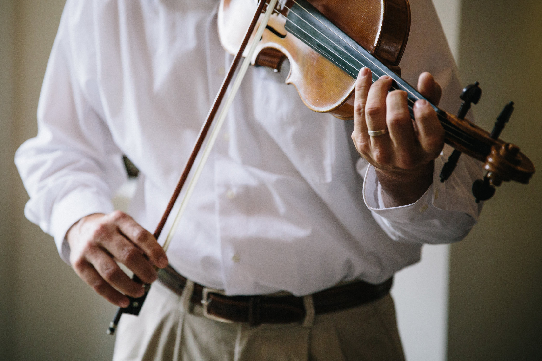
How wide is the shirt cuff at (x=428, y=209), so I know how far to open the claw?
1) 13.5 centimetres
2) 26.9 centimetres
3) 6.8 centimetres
1
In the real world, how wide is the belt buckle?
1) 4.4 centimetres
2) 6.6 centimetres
1
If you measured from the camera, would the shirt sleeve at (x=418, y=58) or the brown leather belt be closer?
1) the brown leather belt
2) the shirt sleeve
2
